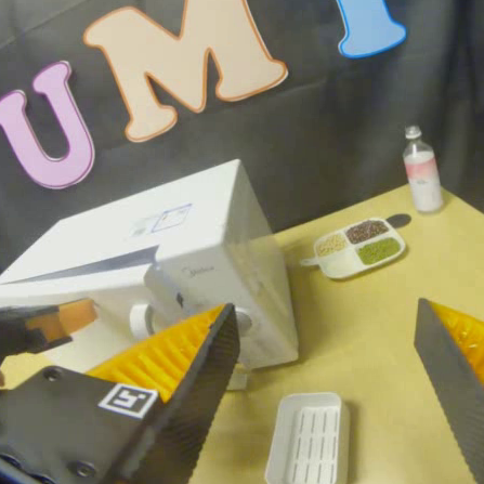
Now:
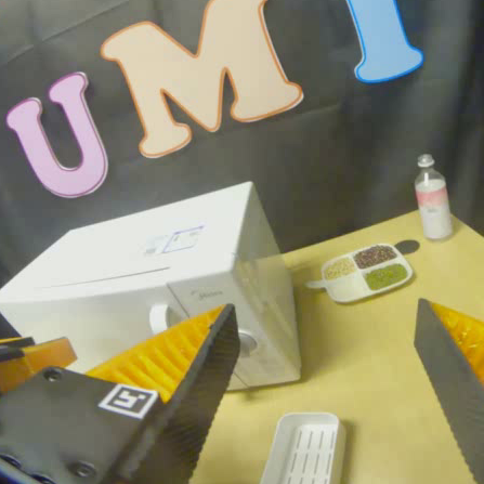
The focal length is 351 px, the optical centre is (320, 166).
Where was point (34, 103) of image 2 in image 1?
[18, 95]
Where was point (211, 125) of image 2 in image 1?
[197, 105]
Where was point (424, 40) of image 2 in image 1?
[407, 15]
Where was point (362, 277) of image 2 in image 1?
[355, 252]
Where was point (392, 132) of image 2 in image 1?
[378, 106]
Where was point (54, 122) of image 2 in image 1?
[39, 113]
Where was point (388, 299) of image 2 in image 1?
[382, 274]
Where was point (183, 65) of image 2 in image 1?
[166, 47]
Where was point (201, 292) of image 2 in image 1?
[193, 269]
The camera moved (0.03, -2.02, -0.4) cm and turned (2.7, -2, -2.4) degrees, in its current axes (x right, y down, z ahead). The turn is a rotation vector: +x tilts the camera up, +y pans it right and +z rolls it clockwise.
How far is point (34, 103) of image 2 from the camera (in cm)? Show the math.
Match in image 1: (18, 95)
Lens distortion: too large to triangulate
Estimated depth ≈ 61.4 cm
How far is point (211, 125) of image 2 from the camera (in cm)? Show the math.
Match in image 1: (197, 105)
Lens distortion: too large to triangulate
Estimated depth ≈ 69.6 cm
